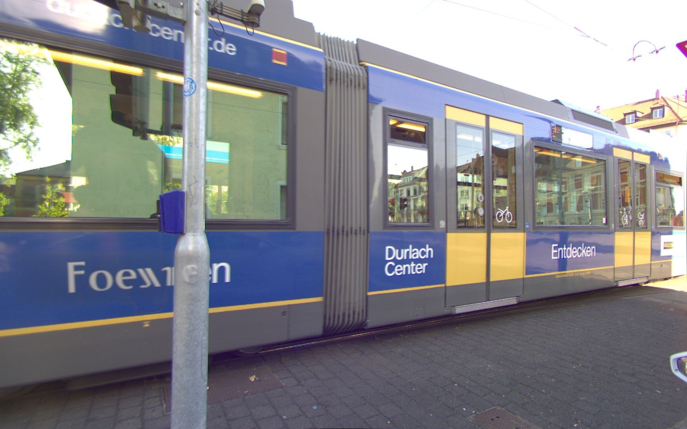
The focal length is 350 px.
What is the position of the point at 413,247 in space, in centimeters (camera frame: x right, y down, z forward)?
(75, 32, 392)

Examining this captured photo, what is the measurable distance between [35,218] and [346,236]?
2.46 m

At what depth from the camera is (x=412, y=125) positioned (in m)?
3.89

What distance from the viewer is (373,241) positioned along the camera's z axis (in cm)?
364

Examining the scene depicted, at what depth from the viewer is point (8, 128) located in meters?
2.64

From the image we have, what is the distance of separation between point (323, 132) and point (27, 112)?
233cm

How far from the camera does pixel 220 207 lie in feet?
10.0

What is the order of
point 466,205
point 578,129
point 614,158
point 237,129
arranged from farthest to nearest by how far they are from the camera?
point 614,158 → point 578,129 → point 466,205 → point 237,129

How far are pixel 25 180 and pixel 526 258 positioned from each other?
559 centimetres

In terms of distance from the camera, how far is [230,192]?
297 centimetres

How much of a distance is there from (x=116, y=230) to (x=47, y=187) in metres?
0.73

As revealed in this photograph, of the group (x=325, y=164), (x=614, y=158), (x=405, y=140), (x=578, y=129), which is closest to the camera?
(x=325, y=164)

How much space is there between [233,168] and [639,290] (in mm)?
8396

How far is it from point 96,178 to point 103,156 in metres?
0.39

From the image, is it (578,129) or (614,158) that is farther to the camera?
(614,158)

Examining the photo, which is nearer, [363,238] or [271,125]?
[271,125]

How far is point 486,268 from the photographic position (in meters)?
4.58

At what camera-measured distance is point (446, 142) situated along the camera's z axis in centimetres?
717

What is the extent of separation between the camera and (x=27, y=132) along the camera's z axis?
8.73 ft

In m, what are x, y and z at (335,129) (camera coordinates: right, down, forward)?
(-0.11, -0.83, 3.47)

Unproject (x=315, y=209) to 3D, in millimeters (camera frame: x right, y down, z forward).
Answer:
(-292, -70, 3396)

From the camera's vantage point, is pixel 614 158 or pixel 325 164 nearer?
pixel 325 164

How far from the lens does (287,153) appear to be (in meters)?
3.26
